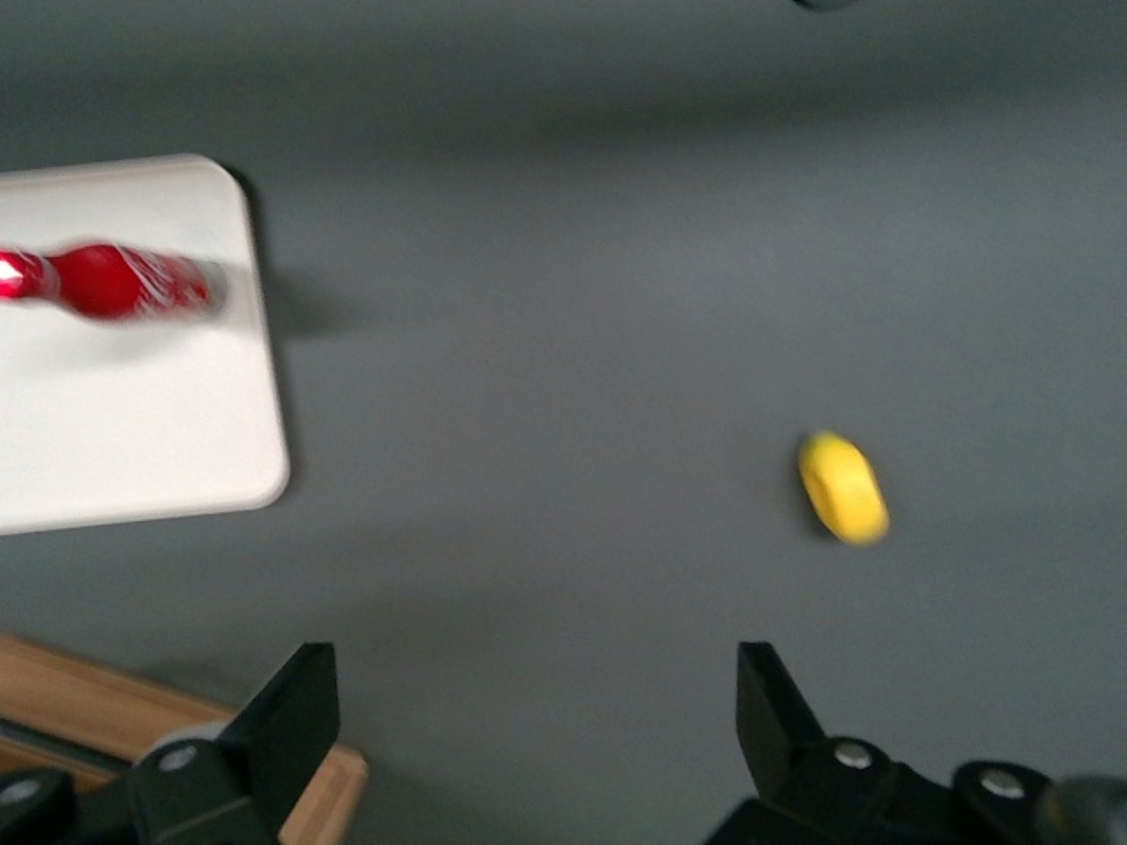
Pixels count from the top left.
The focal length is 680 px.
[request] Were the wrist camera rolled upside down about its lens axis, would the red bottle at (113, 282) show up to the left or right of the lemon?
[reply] right
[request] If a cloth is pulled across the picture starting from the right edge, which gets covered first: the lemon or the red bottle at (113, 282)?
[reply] the lemon
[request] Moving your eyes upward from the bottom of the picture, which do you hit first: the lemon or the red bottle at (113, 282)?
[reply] the lemon
